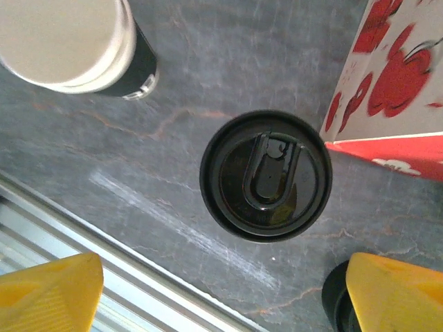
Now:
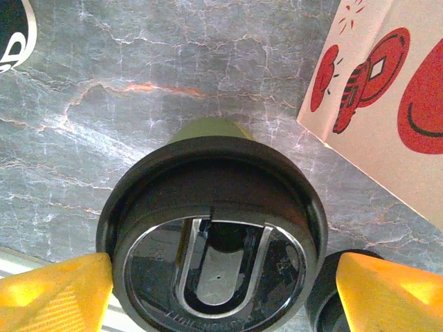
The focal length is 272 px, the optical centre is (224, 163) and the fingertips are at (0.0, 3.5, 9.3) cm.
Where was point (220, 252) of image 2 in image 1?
[272, 160]
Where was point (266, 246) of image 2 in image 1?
[298, 155]
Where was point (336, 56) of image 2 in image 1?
[340, 96]
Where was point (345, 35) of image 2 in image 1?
[345, 85]
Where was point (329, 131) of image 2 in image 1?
[336, 134]
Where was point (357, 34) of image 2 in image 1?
[351, 83]
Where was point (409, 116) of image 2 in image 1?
[373, 104]
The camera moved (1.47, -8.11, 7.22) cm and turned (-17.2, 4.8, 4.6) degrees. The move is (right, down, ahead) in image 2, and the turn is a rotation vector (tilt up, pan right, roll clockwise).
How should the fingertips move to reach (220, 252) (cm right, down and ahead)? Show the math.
Same point in image 1: (272, 160)
Lens distortion: small
With the camera's turn undone = (272, 160) rotated by (17.2, -4.8, -4.6) degrees = (247, 73)
Disparity in y = 73 − 252 = -179 px
Pixels from centre = 73 − 163 = -90 px
Depth = (focal length × move down − pixels from centre × move ahead) / disparity = (272 × (-8.11) − (-90) × 7.22) / (-179) = (-2205.92 − (-649.8)) / (-179) = -1556.12 / (-179) = 8.7 cm
Right of the camera = (x − centre x) × depth / focal length = (220 − 224) × 8.7 / 272 = -0.1 cm
Down from the camera = (y − centre y) × depth / focal length = (252 − 163) × 8.7 / 272 = 2.8 cm
From the fingertips = (right, down, depth) − fingertips = (-0.1, 2.8, 8.7) − (0.0, 3.5, 9.3) = (-0.1, -0.7, -0.6) cm
Between the fingers? yes
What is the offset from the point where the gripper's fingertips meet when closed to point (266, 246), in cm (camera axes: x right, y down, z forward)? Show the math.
Same point in image 1: (298, 155)
Lens distortion: small
With the camera's turn undone = (298, 155) rotated by (17.2, -4.8, -4.6) degrees = (273, 66)
Disparity in y = 66 − 246 = -180 px
Pixels from centre = 66 − 163 = -97 px
Depth = (focal length × move down − pixels from centre × move ahead) / disparity = (272 × (-8.11) − (-97) × 7.22) / (-180) = (-2205.92 − (-700.34)) / (-180) = -1505.58 / (-180) = 8.4 cm
Right of the camera = (x − centre x) × depth / focal length = (266 − 224) × 8.4 / 272 = 1.3 cm
Down from the camera = (y − centre y) × depth / focal length = (246 − 163) × 8.4 / 272 = 2.6 cm
From the fingertips = (right, down, depth) − fingertips = (1.3, 2.6, 8.4) − (0.0, 3.5, 9.3) = (1.3, -0.9, -0.9) cm
Between the fingers? maybe
